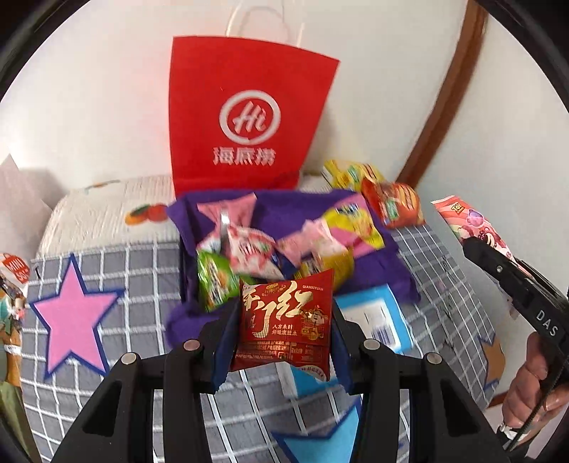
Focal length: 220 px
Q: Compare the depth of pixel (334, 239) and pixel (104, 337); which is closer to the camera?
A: pixel (104, 337)
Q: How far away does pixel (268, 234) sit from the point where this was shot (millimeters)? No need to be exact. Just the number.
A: 337
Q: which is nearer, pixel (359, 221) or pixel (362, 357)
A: pixel (362, 357)
